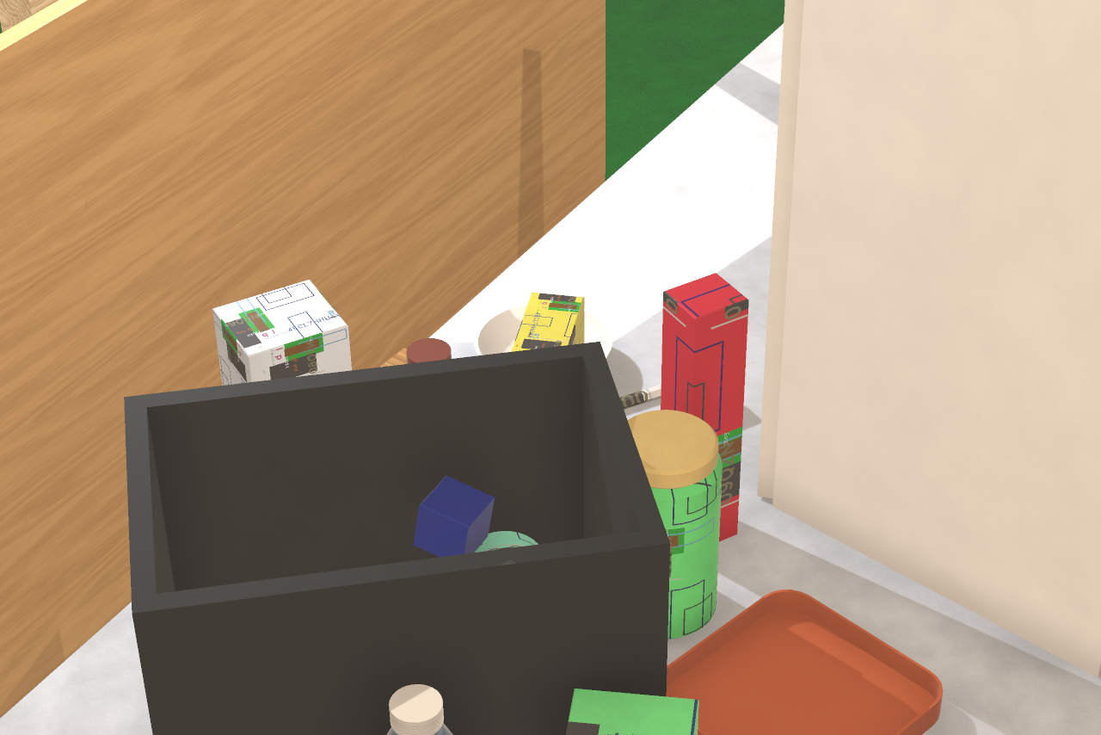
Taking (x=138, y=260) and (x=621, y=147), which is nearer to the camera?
(x=138, y=260)

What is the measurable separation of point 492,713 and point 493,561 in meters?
0.114

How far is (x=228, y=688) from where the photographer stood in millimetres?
1217

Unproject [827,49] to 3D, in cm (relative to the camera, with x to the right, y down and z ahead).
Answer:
(17.3, -19.8, 134.6)

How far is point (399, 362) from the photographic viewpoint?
5.488ft

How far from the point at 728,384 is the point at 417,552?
240mm

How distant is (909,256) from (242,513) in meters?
0.458

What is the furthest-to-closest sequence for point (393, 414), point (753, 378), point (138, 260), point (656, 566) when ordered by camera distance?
point (138, 260) → point (753, 378) → point (393, 414) → point (656, 566)

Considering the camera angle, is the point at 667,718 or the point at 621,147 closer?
the point at 667,718

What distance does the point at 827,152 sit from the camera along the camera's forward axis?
1385mm

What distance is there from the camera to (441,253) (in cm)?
235.7

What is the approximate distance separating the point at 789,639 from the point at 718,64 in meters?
2.607

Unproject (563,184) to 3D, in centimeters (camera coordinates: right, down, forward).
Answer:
(1.6, -21.7, 256.0)

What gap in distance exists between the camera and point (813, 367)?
1485 mm

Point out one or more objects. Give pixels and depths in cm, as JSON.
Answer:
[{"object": "cube", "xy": [453, 519], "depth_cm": 133.7}]

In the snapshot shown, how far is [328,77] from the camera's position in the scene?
81.27 inches

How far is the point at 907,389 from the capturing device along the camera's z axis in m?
1.433

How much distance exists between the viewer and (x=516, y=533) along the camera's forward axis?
1388 mm
